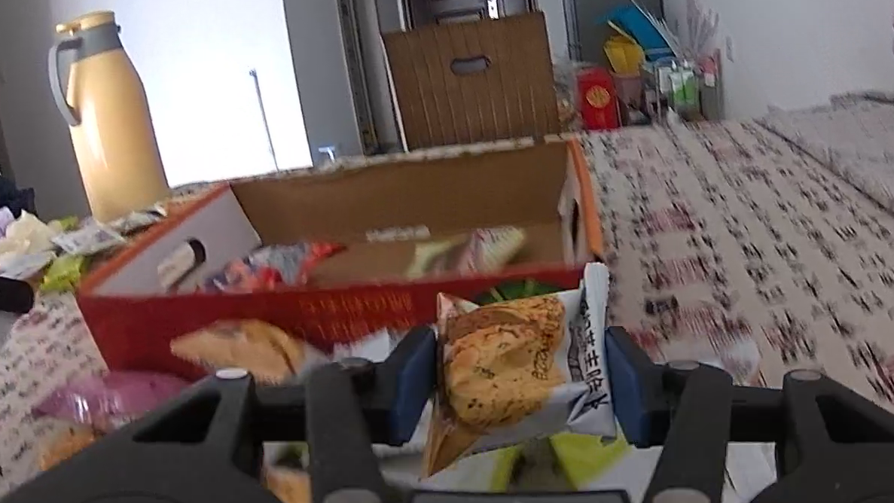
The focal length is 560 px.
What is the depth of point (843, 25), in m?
0.998
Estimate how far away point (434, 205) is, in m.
0.477
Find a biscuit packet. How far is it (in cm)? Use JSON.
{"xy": [519, 365], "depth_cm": 12.6}
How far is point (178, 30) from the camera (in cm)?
260.5
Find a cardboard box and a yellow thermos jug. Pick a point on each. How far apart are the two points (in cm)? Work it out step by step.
Cardboard box: at (465, 83), depth ≈ 127.6 cm
Yellow thermos jug: at (96, 86), depth ≈ 61.7 cm
Gap across the image ≈ 48.8 cm
Depth gap = 127.6 - 61.7 = 65.9 cm
Total distance = √(gap across the image² + depth gap²) = √(48.8² + 65.9²) = 82.0 cm
